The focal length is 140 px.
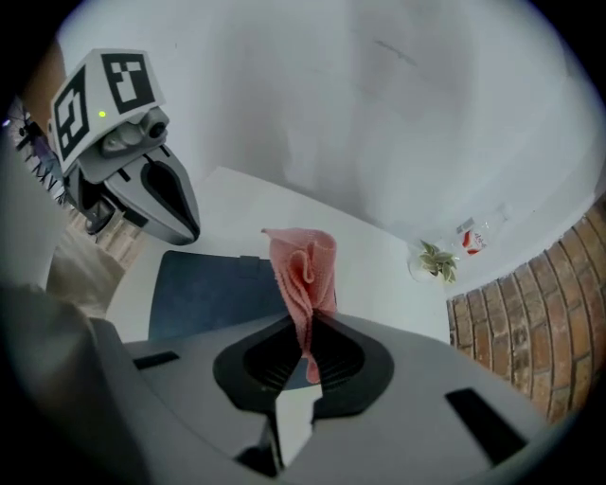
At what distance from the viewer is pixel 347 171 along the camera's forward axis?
1.028 feet

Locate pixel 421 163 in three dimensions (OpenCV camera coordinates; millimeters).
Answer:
(256, -172, 244)

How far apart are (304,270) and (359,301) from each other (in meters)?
0.138

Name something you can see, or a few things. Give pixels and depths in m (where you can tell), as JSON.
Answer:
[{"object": "bottle", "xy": [471, 238]}, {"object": "desk", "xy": [379, 270], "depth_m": 0.235}]

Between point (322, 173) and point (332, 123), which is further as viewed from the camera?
point (322, 173)

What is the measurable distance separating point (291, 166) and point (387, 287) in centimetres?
33.6

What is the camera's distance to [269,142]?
29.0 cm

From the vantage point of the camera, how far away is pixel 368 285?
0.212 m

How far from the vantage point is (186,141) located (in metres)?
0.286

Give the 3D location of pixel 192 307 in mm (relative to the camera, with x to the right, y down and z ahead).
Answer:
(-115, 67, 116)

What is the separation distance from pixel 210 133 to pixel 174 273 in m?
0.357

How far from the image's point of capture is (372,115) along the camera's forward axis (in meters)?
0.207

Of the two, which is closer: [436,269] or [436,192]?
[436,269]

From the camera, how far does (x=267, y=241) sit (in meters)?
0.201

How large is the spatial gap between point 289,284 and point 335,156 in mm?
301

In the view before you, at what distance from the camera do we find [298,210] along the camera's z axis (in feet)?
0.820

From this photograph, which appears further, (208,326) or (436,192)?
(436,192)

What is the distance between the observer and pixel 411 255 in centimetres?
28.8
